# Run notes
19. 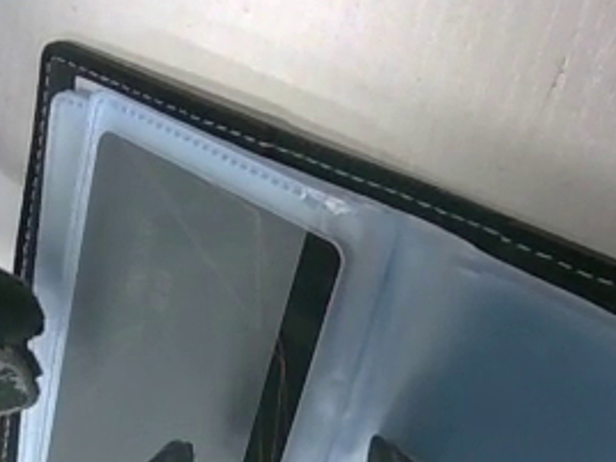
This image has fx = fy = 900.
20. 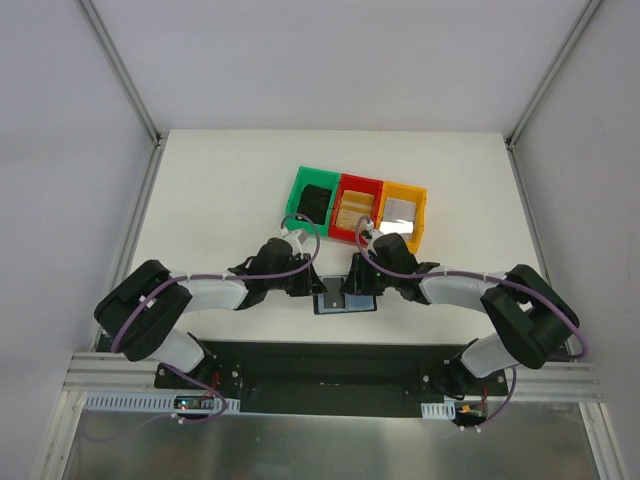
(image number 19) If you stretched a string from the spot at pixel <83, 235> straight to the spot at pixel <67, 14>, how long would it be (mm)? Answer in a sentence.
The direct distance between the spot at pixel <83, 235> and the spot at pixel <67, 14> works out to 44 millimetres.
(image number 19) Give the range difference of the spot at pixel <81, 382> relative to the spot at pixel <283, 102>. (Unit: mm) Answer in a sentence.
The spot at pixel <81, 382> is farther from the camera than the spot at pixel <283, 102> by 23 millimetres.
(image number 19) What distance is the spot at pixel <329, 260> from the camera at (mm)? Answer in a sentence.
The camera's distance to the spot at pixel <329, 260> comes out to 144 millimetres.
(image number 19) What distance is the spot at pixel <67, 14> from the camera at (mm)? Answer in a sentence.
The camera's distance to the spot at pixel <67, 14> comes out to 180 millimetres.
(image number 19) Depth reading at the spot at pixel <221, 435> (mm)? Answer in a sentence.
The camera sees the spot at pixel <221, 435> at a depth of 159 millimetres.
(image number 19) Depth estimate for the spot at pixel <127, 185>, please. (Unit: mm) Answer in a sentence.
The range from the camera to the spot at pixel <127, 185> is 164 millimetres.
